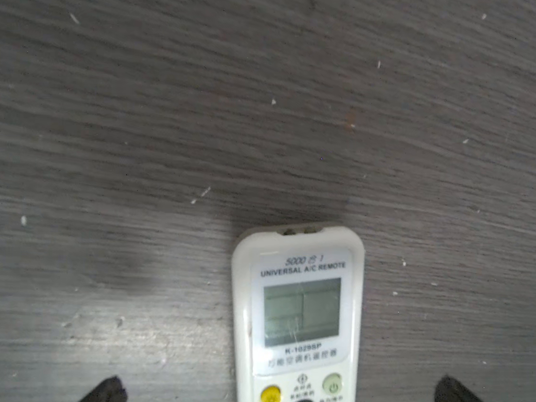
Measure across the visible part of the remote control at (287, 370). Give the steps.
Physical span: about 5.0 cm
Endpoints: (236, 370), (356, 370)
Apparent span = 356 - 236 = 120 px
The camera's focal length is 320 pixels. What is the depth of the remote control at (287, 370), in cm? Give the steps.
Depth = focal length * physical span / apparent span = 320 * 5.0 / 120 = 13.3 cm
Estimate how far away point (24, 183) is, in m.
0.105
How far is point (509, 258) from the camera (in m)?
0.167
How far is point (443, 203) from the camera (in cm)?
14.8
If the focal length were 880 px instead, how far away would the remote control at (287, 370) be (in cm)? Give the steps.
Depth = focal length * physical span / apparent span = 880 * 5.0 / 120 = 36.7 cm
